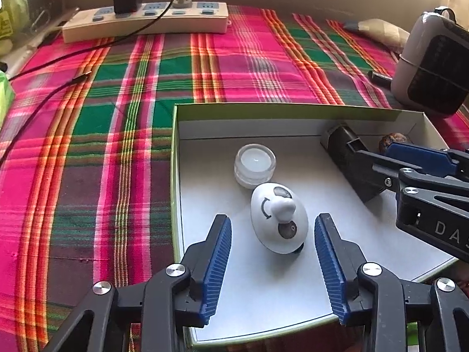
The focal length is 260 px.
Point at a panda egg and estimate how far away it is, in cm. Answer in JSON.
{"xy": [279, 223], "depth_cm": 13.8}
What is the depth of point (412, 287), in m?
0.069
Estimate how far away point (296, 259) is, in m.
0.148
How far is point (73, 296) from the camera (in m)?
0.098
